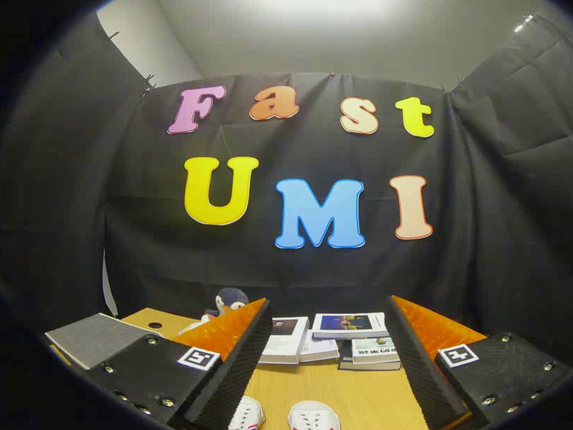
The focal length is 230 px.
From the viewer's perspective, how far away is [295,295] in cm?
87.9

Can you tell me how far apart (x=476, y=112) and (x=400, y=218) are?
741 mm

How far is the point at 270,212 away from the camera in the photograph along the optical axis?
3.086 ft

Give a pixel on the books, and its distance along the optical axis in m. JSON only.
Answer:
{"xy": [330, 346], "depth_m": 0.519}

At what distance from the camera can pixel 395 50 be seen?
5.348 feet

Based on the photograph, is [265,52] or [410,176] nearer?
[410,176]

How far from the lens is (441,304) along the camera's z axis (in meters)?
0.743

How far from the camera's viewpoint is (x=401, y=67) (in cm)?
186.2

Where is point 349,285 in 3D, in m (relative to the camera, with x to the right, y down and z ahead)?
(0.241, 0.326, 0.861)

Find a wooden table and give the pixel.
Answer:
(364, 407)

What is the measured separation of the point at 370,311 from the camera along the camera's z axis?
0.832m

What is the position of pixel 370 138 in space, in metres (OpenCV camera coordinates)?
(0.370, -0.401, 0.940)

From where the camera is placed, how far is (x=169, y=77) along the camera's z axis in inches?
71.97

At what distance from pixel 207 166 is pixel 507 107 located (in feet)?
4.523

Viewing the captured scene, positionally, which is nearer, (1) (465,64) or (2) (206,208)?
(2) (206,208)

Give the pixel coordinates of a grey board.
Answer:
(93, 338)

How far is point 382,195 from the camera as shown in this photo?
892mm

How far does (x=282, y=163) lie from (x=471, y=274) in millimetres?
976

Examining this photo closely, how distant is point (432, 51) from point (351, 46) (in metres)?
0.895

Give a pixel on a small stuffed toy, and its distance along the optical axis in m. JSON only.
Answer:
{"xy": [227, 301], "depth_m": 0.645}
